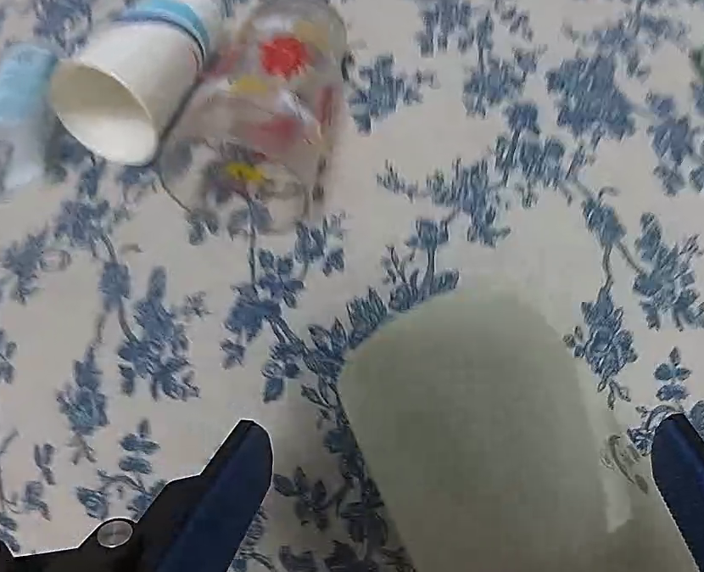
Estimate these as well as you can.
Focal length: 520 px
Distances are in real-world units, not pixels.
**What is the direct line distance between the spot at pixel (19,291) and the spot at pixel (371,81)? Reply in plain English.**
Measured point to point, the spot at pixel (19,291) and the spot at pixel (371,81) are 0.219 m apart.

**From this vantage point, how far off is the spot at pixel (54,88)? Reply in plain English.**
The scene depth at the spot at pixel (54,88) is 0.221 m.

**Please tell me the depth of the spot at pixel (332,308) as seen from the camera. Reply in plain English.**
The scene depth at the spot at pixel (332,308) is 0.218 m.

**how far away is the spot at pixel (19,291) from the camera in this shot
Reply in plain English.**
The range from the camera to the spot at pixel (19,291) is 0.237 m.

**From where this photo was taken, how far away is the spot at pixel (467,13)? Reply in plain English.**
The estimated depth of the spot at pixel (467,13) from the camera is 0.281 m.

**Tell me how far into the scene the spot at pixel (356,316) sits, measured from the camera. Reply in plain English.**
The spot at pixel (356,316) lies at roughly 0.216 m from the camera.

**Tell me the distance from the viewpoint to the spot at pixel (340,41). Reply in plain English.**
The spot at pixel (340,41) sits 0.236 m from the camera.

